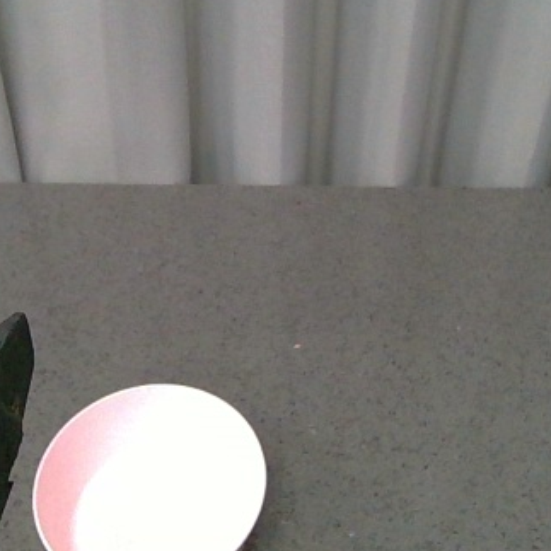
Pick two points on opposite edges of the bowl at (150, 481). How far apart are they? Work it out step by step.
Actual size ≈ 12.4 cm
Edges: (34, 481), (265, 481)
Apparent size = 265 - 34 = 231 px
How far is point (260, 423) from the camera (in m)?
0.448
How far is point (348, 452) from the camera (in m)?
0.428
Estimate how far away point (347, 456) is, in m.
0.426
